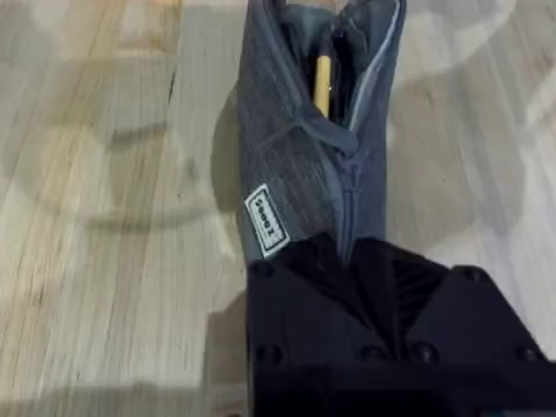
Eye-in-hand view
Q1. Please tell me the depth of pixel (73, 63) as seen from the camera. Report lengths in cm. Roughly is fine. Reply in plain English.
A1. That's 31 cm.

Q2. I'd like the distance from the camera to the small white label seen at (265, 218). Report lengths in cm. Roughly is fine. Reply in plain English.
A2. About 23 cm.

Q3. Give me the range from the camera to pixel (554, 377). Report lengths in cm. Roughly is fine. Reply in plain English.
A3. Pixel (554, 377) sits about 11 cm away.

Q4. Which is closer to where the photo was taken from, pixel (61, 173) or pixel (492, 213)? Reply in plain English.
A4. I'd say pixel (61, 173).

Q5. Give the 3D distance separating the small white label seen at (265, 218) and pixel (165, 105). Report lengths in cm. Roughly is fine. Reply in plain English.
A5. I get 13 cm.

Q6. How much is the distance from pixel (219, 243) to pixel (73, 63)? Report lengths in cm. Roughly is fine. Reply in plain English.
A6. Straight line: 18 cm.

